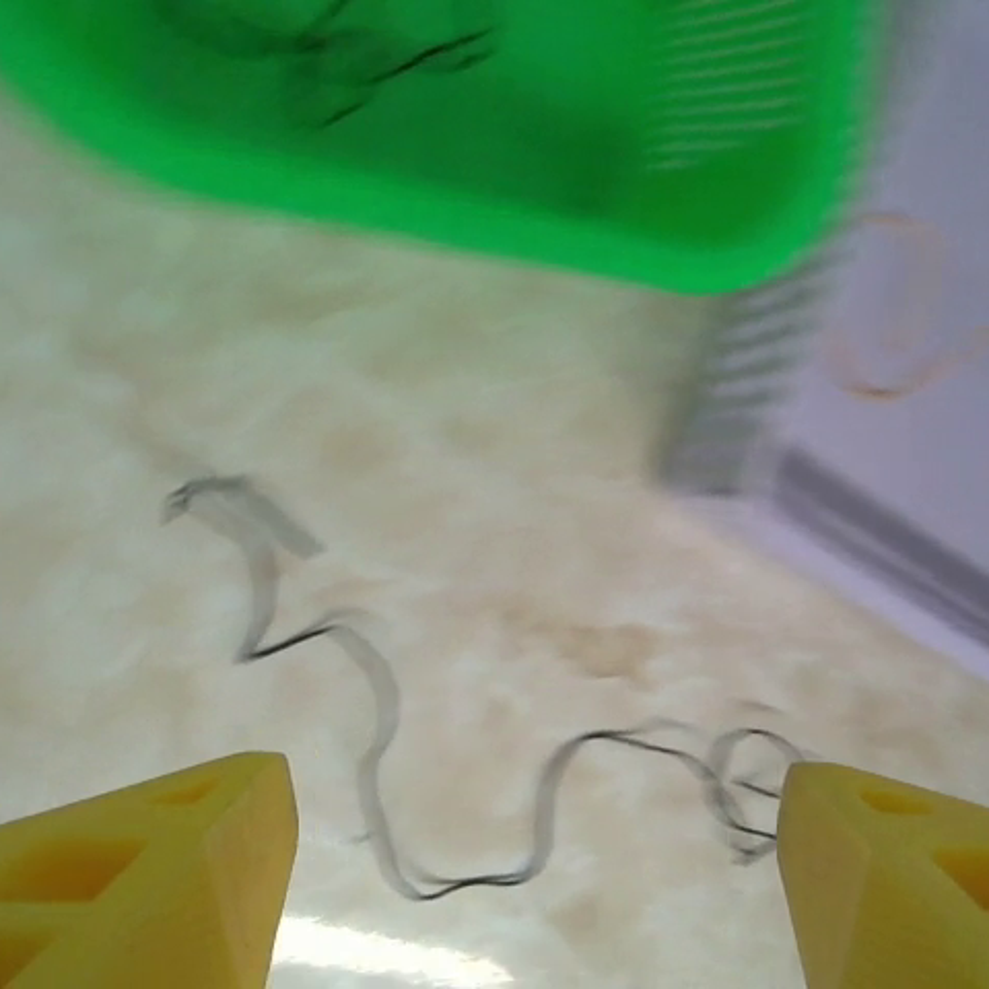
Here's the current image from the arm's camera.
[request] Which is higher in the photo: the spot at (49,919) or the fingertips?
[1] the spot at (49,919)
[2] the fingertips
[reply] [2] the fingertips
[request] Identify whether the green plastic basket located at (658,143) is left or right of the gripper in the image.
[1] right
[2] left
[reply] [1] right
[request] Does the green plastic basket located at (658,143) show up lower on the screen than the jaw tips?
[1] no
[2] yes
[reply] [1] no
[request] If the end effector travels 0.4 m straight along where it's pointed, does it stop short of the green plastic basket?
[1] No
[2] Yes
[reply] [1] No
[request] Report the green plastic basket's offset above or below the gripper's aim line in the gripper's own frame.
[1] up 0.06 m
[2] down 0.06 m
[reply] [1] up 0.06 m
